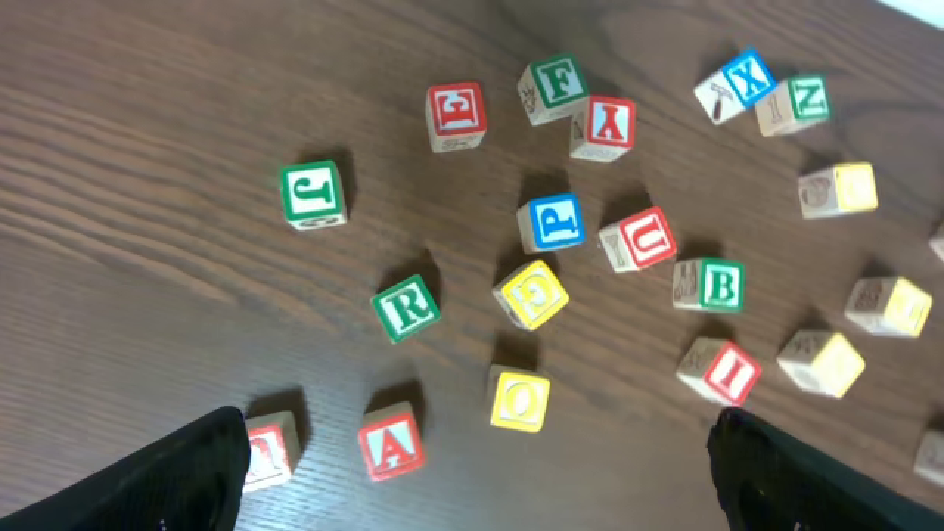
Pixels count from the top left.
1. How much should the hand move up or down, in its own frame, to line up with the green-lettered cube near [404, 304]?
Move the gripper 0.061m down.
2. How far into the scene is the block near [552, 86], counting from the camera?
Around 0.283m.
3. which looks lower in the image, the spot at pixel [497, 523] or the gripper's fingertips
In the image, the spot at pixel [497, 523] appears lower than the gripper's fingertips.
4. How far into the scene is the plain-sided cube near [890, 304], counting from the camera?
Around 0.310m.
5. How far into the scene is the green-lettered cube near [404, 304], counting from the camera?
Around 0.261m.
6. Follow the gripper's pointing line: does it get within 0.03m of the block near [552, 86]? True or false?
False.
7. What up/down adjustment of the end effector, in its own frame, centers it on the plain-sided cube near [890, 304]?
The gripper should go 0.087m down.
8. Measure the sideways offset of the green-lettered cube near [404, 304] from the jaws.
That's 0.038m left.
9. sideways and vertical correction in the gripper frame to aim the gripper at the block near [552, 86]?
It's 0.046m right and 0.043m up.
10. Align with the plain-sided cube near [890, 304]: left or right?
Right!
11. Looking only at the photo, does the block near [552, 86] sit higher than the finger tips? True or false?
True.
